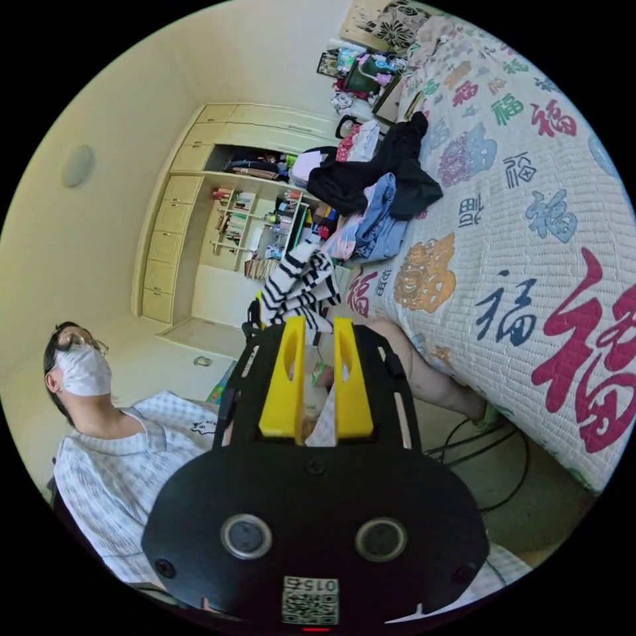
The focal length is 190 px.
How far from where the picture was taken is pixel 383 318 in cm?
60.8

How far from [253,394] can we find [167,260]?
3.250 metres

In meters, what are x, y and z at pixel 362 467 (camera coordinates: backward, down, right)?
(-0.044, 0.042, 0.013)

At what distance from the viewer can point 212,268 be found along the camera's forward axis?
2.876m

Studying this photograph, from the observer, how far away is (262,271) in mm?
2520

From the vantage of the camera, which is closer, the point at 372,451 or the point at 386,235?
the point at 372,451

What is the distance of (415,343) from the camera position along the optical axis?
0.458m

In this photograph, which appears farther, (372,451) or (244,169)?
(244,169)

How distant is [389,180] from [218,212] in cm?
322.9

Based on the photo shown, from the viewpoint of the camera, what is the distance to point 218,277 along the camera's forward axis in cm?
293.1

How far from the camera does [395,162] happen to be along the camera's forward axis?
0.496 metres

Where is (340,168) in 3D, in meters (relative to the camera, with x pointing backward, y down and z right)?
(-0.533, -0.555, 0.075)

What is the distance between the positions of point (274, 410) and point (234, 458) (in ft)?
0.079

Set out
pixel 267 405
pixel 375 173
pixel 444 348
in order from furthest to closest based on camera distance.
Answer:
pixel 375 173 > pixel 444 348 > pixel 267 405

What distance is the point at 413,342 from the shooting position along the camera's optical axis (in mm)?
466

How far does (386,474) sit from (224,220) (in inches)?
136.14

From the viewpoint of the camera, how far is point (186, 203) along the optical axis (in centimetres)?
201.7

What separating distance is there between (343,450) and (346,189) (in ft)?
2.436

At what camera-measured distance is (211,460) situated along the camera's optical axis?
0.043m

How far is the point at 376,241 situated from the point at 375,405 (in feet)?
2.110

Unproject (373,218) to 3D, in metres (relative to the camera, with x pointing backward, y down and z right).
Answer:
(-0.552, -0.352, 0.181)

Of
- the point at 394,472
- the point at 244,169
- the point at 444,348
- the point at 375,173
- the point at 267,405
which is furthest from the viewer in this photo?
the point at 244,169

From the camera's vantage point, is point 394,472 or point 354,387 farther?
point 354,387
